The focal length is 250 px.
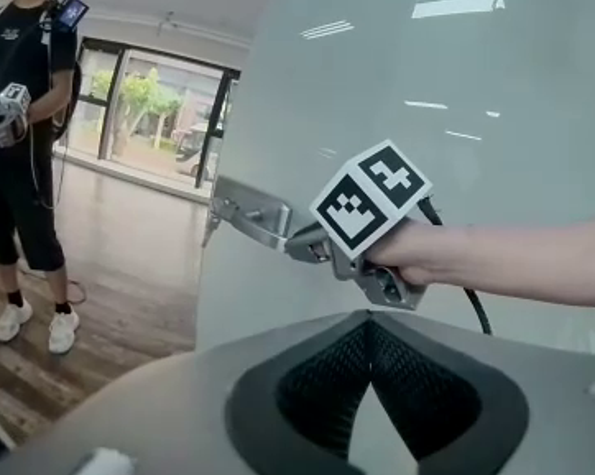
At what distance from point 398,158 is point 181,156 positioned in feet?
12.977

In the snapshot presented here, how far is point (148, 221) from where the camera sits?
2.542 metres

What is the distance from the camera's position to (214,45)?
2.698m

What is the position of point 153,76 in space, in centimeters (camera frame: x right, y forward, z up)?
(-219.8, 305.4, 214.1)

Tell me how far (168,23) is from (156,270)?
298.7cm

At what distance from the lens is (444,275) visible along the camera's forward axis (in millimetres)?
202

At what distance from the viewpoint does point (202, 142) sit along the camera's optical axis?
3449 millimetres

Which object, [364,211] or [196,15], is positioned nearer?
[364,211]

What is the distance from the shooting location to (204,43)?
106.06 inches

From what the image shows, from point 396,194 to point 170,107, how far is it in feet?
13.212

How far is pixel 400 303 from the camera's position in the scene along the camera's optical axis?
25.0cm

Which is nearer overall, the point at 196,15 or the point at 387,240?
the point at 387,240

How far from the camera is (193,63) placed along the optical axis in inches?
116.35

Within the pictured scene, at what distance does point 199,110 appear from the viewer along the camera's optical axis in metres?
3.258

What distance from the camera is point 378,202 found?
0.636 ft

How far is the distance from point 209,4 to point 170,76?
1.158 m

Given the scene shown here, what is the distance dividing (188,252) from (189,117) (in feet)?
7.100

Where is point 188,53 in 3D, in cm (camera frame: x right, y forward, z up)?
(-158.9, 275.9, 229.0)

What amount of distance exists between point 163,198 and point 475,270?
3.554 metres

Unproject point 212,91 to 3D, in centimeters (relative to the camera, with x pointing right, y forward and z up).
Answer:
(-126.5, 312.8, 193.5)
